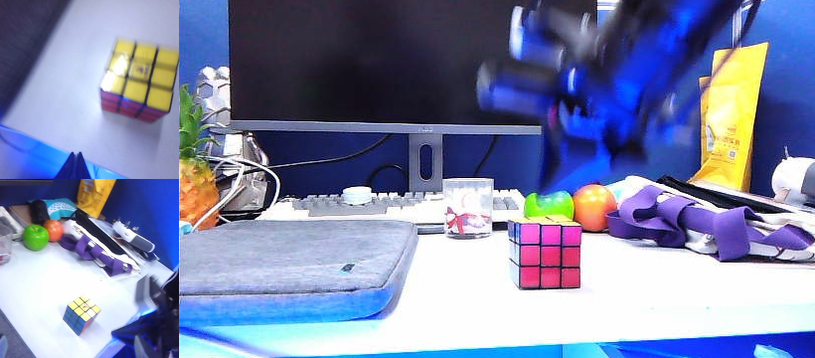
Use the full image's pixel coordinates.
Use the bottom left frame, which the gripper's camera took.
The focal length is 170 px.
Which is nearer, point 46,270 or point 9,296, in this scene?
point 9,296

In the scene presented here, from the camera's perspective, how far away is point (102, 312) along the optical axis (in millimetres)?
464

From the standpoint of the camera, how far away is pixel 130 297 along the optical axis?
0.544m

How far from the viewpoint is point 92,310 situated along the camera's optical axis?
0.378 meters

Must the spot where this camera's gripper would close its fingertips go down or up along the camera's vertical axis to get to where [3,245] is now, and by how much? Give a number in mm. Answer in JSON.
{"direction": "up", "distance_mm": 95}

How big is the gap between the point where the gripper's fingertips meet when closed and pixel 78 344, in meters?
0.312

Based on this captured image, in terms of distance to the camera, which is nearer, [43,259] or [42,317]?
[42,317]

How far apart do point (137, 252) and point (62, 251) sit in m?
0.303

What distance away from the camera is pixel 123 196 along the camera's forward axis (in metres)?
0.780

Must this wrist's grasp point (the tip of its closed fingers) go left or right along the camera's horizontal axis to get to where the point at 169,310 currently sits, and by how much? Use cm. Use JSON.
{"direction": "right", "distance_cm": 14.2}

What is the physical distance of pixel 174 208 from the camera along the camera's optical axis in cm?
67.1

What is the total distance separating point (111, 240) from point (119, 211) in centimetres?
24.4

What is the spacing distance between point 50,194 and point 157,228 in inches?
19.29

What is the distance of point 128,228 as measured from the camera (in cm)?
65.4

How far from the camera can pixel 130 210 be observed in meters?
0.782

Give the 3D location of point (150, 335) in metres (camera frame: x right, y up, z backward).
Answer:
(0.095, -0.104, -0.268)

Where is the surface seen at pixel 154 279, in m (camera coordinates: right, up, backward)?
(0.102, -0.018, -0.270)

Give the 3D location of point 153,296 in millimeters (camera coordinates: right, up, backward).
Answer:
(90, -40, -240)

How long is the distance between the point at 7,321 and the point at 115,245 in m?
0.444

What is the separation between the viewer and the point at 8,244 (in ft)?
1.426

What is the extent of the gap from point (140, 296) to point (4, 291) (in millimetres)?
324

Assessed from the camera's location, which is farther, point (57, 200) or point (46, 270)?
point (57, 200)

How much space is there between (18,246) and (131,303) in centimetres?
40.0

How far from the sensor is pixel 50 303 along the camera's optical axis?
428 millimetres

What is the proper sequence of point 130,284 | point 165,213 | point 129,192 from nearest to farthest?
point 130,284, point 165,213, point 129,192

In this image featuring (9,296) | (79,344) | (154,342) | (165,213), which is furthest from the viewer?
(165,213)

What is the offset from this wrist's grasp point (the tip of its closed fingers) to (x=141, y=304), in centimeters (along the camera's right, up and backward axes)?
(8.7, -1.4, -15.1)
